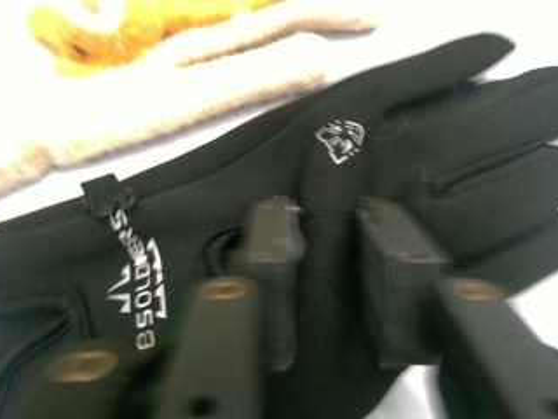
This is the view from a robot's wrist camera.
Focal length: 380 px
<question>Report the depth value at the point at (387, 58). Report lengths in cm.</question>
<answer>It's 15.2 cm away.</answer>
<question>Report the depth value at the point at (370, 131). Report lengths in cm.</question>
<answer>It's 11.4 cm away.</answer>
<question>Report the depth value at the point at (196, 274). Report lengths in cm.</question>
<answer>It's 9.5 cm away.</answer>
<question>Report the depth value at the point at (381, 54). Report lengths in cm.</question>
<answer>It's 15.3 cm away.</answer>
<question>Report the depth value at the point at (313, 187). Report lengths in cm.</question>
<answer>It's 10.6 cm away.</answer>
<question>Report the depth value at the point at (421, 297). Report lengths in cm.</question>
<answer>It's 7.4 cm away.</answer>
